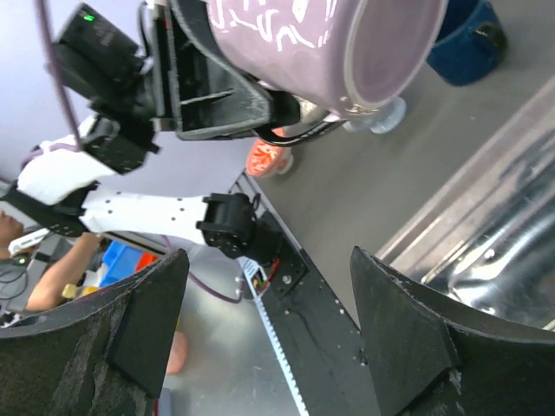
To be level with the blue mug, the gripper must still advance 31.6 cm.
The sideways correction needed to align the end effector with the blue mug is 22.9 cm right.
